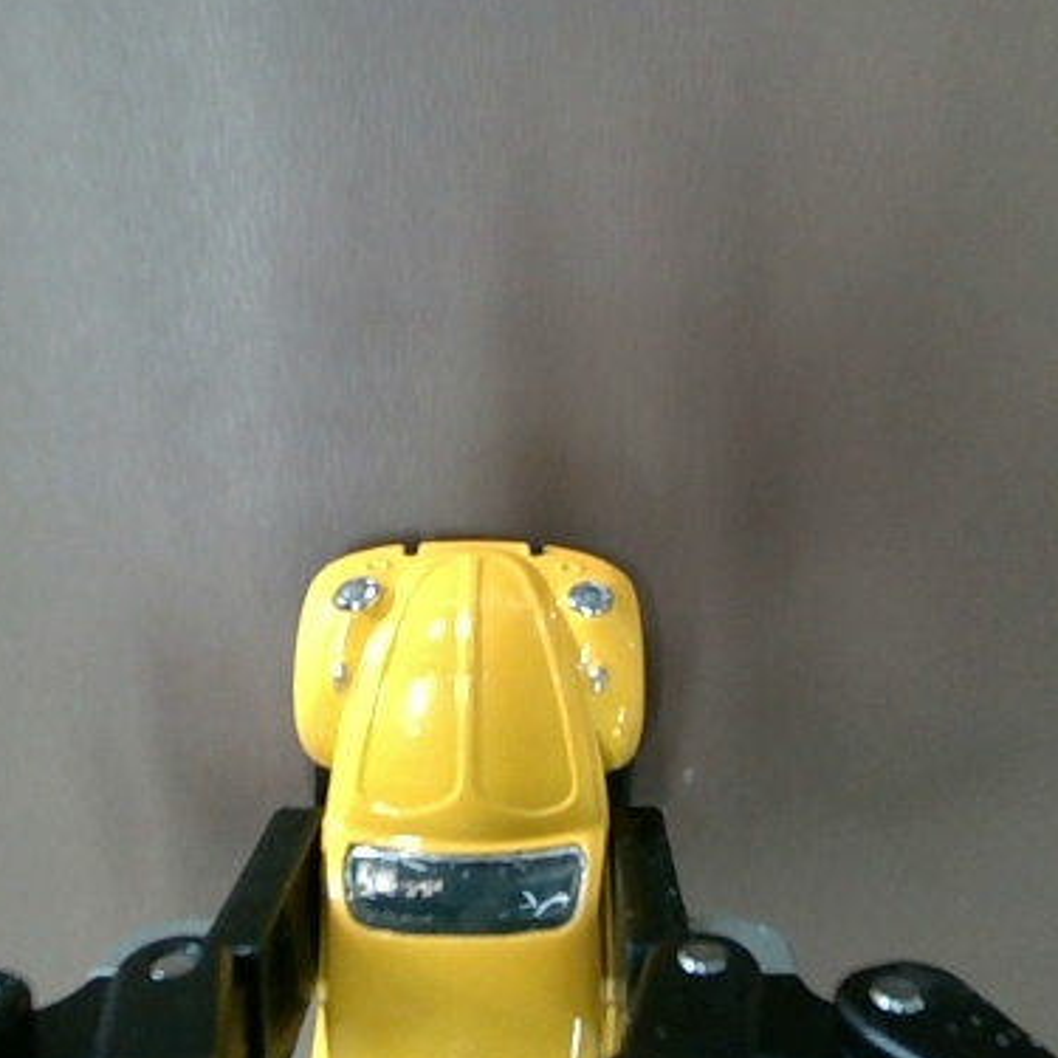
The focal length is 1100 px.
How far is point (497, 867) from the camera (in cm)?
13.2
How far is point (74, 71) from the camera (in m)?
0.15
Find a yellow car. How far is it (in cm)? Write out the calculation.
Position in the image: (472, 667)
Edge pixels: (325, 829), (605, 829)
Size in the image = 605 - 325 = 280 px
True size: about 3.5 cm
Depth = focal length * true size / size in the image = 1100 * 3.5 / 280 = 13.8 cm
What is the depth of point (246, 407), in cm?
15.4
